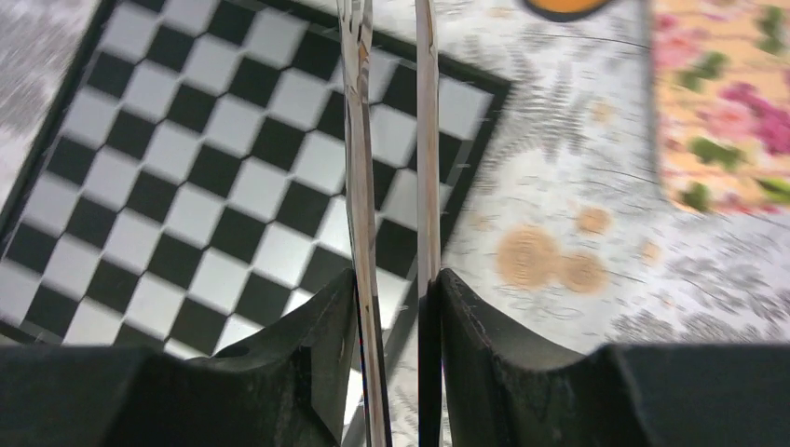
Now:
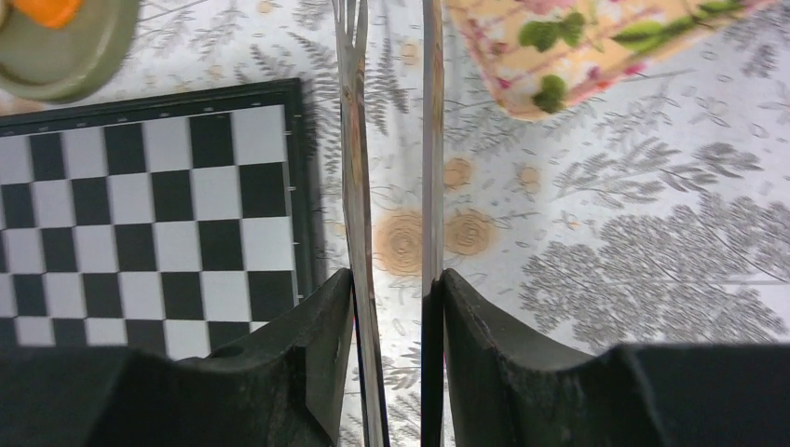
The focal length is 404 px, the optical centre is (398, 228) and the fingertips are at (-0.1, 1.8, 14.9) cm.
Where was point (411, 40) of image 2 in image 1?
[608, 102]
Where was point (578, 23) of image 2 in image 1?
[738, 158]
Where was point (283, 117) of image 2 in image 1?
[486, 105]
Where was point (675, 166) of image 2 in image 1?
[760, 295]
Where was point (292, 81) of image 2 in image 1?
[508, 81]
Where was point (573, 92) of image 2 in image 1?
[717, 204]
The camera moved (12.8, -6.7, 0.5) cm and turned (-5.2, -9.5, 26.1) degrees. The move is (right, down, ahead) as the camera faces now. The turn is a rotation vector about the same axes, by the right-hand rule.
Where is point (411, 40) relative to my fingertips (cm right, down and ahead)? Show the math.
In image 1: (608, 102)
Lens distortion: small
With the camera's turn undone = (608, 102) rotated by (5.2, 9.5, -26.1) degrees = (611, -62)
Shift in x = 611 - 411 = 200 px
Pixels from centre = 611 - 398 = 213 px
Depth = (focal length * move right - pixels from centre * move ahead) / shift = (404 * 12.8 - 213 * 0.5) / 200 = (5171.2 - 106.5) / 200 = 5064.7 / 200 = 25.3 cm
Right of the camera = (x - centre x) * depth / focal length = (411 - 398) * 25.3 / 404 = 0.8 cm
Down from the camera = (y - centre y) * depth / focal length = (40 - 228) * 25.3 / 404 = -11.8 cm
Offset = (right, down, depth) - fingertips = (0.8, -11.8, 25.3) - (-0.1, 1.8, 14.9) = (0.9, -13.6, 10.4) cm
Would the fingertips close on that exact spot? no
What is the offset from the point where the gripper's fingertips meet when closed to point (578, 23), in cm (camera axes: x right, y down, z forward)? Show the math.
In image 1: (738, 158)
Lens distortion: small
With the camera's turn undone = (738, 158) rotated by (5.2, 9.5, -26.1) degrees = (794, -87)
Shift in x = 794 - 578 = 216 px
Pixels from centre = 794 - 398 = 396 px
Depth = (focal length * move right - pixels from centre * move ahead) / shift = (404 * 12.8 - 396 * 0.5) / 216 = (5171.2 - 198) / 216 = 4973.2 / 216 = 23.0 cm
Right of the camera ≈ 10.4 cm
Down from the camera ≈ -11.8 cm
Offset = (right, down, depth) - fingertips = (10.4, -11.8, 23.0) - (-0.1, 1.8, 14.9) = (10.5, -13.6, 8.1) cm
Would the fingertips close on that exact spot? no
